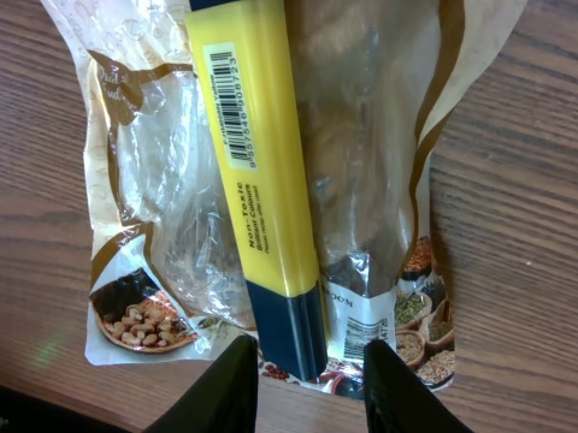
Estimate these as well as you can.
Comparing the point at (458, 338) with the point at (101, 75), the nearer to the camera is the point at (101, 75).
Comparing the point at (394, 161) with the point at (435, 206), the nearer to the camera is the point at (394, 161).
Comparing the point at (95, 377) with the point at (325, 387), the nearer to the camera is the point at (325, 387).
